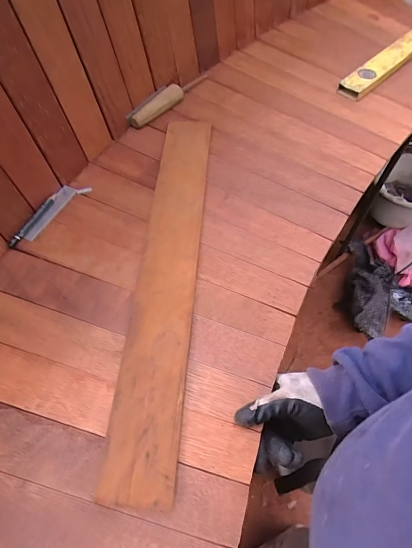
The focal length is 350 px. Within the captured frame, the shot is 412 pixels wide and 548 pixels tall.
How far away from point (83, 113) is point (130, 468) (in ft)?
1.681

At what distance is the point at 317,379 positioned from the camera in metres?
0.394

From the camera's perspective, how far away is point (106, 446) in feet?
1.220

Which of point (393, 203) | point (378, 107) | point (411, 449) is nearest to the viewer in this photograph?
point (411, 449)

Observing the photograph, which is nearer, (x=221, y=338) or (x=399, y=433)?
(x=399, y=433)

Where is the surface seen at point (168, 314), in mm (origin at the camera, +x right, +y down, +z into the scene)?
(-48, 53, 447)

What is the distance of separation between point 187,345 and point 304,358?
950 millimetres

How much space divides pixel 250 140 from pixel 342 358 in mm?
411

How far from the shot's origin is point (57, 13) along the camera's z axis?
1.541 ft

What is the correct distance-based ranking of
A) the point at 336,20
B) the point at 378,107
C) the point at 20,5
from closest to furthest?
1. the point at 20,5
2. the point at 378,107
3. the point at 336,20

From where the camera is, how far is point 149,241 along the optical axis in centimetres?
51.5

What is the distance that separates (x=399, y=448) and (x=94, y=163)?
582mm

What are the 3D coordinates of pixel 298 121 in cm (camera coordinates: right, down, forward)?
(17.2, -28.3, 64.8)

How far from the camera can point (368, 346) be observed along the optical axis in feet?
1.301

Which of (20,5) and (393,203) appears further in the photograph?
(393,203)

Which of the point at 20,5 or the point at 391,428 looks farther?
the point at 20,5

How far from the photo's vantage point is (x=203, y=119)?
65.7cm

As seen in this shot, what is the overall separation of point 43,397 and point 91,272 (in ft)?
0.566

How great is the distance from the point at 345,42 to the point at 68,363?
2.868 feet

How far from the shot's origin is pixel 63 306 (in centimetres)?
46.7

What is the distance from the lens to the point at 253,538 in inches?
39.73

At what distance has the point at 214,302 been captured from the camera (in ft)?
1.527

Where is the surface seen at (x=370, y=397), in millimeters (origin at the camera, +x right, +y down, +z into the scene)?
(177, 132, 370)
